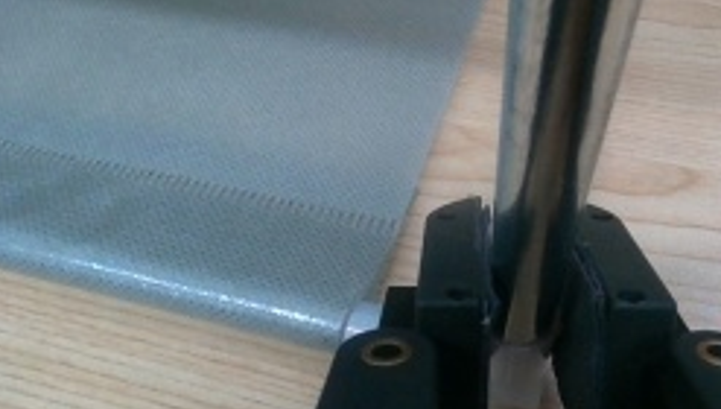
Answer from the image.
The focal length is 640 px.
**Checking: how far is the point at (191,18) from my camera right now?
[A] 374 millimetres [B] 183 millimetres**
B

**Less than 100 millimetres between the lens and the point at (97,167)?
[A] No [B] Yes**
A

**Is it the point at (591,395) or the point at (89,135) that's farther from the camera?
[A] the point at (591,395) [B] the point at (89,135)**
B

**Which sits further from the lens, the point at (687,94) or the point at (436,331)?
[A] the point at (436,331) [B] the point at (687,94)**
B

